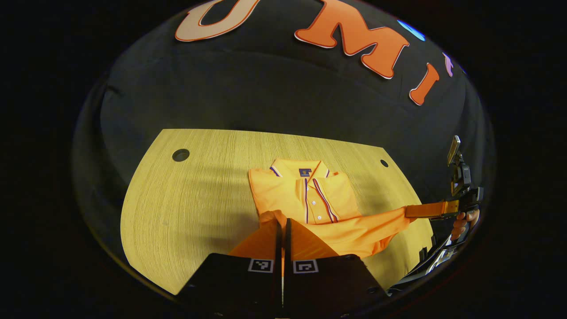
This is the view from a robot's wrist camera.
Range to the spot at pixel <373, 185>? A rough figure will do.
45 cm

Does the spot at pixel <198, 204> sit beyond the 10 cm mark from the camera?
yes

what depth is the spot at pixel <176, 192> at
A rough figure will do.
27 cm

